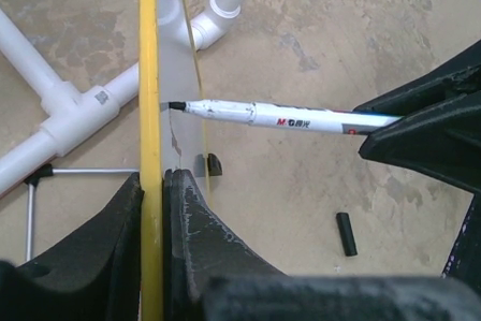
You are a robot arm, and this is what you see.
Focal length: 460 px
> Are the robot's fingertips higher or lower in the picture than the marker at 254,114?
The robot's fingertips are lower in the picture.
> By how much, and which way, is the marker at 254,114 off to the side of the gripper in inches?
1.4 inches right or so.
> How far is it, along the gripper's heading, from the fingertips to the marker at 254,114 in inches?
1.7 inches more.
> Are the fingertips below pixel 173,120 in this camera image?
Yes.
